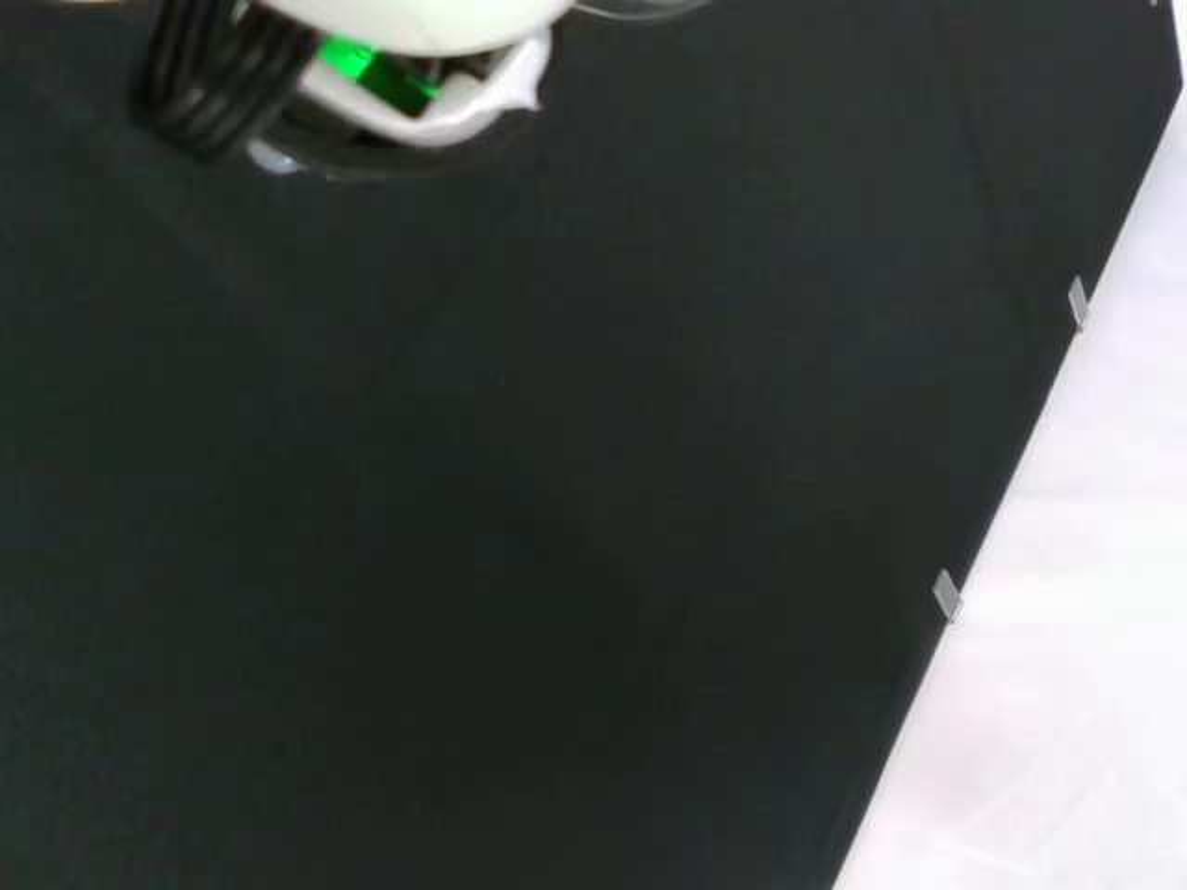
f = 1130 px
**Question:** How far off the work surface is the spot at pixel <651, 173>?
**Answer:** 0 millimetres

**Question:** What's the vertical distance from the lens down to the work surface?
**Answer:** 316 millimetres

